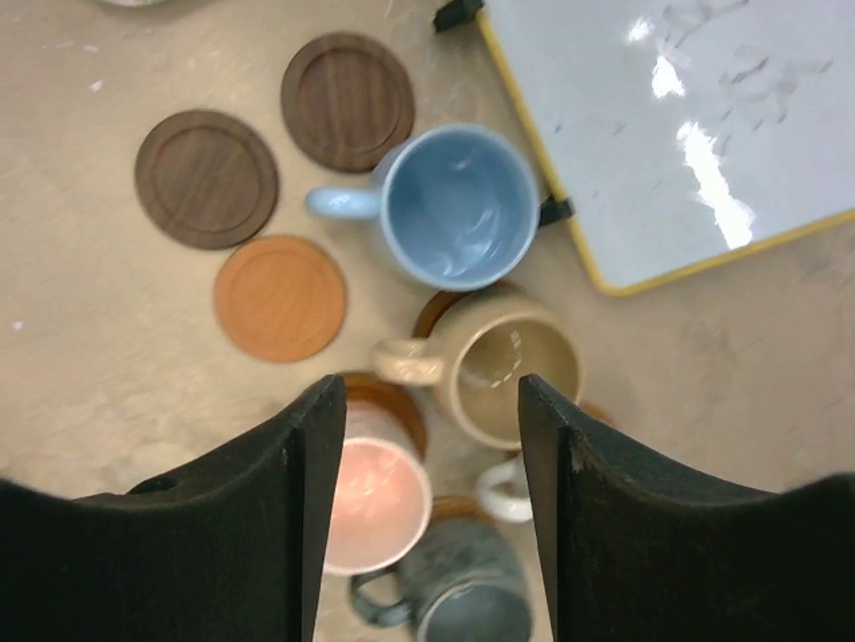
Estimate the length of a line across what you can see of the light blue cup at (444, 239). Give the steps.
Actual size ≈ 8.8 cm
Edge pixels: (397, 147), (471, 290)
Apparent size = √((471 - 397)² + (290 - 147)²) = 161 px
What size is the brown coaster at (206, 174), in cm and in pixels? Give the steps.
Actual size ≈ 8.9 cm
Edge pixels: (136, 179), (277, 179)
Apparent size = 277 - 136 = 141 px
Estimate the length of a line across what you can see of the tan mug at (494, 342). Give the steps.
Actual size ≈ 8.9 cm
Edge pixels: (448, 414), (526, 294)
Apparent size = √((526 - 448)² + (414 - 294)²) = 143 px
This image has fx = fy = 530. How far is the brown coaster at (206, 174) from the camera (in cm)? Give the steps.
Depth = focal length × actual size / apparent size = 530 × 8.9 / 141 = 33.5 cm
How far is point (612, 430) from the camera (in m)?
0.102
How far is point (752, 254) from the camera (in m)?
0.444
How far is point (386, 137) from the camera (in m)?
0.362
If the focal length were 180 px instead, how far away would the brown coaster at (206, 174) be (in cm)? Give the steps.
Depth = focal length × actual size / apparent size = 180 × 8.9 / 141 = 11.4 cm
